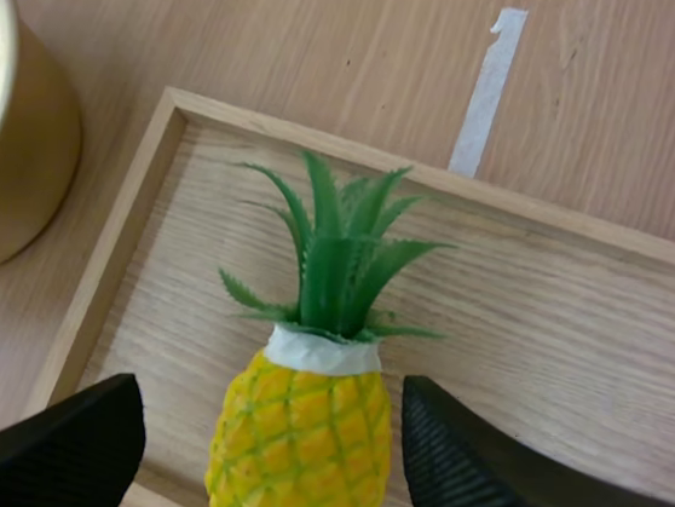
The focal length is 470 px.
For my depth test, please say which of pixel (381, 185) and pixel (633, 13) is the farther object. Pixel (633, 13)
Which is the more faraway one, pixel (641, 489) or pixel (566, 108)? Pixel (566, 108)
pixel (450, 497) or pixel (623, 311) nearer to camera Pixel (450, 497)
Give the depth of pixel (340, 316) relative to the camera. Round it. 0.14 m
